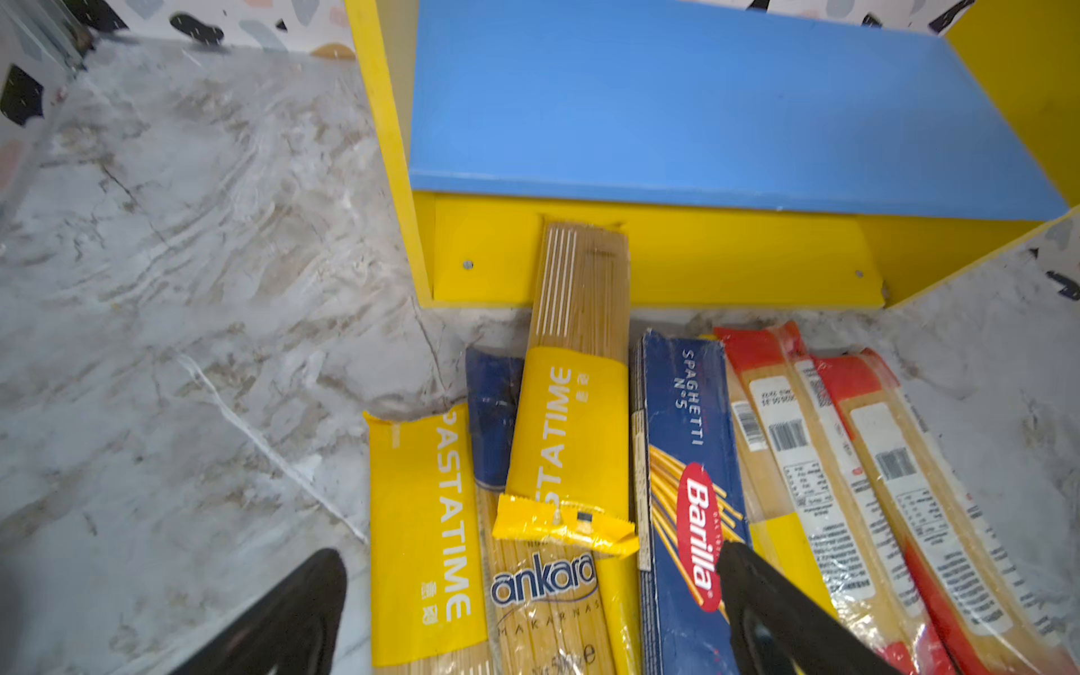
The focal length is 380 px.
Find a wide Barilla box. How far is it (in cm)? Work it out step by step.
Location: (692, 509)
Edges: (636, 505), (743, 500)
Size in the image = √((743 - 636)² + (505 - 500)²) = 107 px
Real size ≈ 7.8 cm
Distance = focal length · real size / size in the image = 380 · 7.8 / 107 = 27.7 cm
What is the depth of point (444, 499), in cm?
26.1
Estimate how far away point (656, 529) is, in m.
0.247
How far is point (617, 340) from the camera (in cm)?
30.7
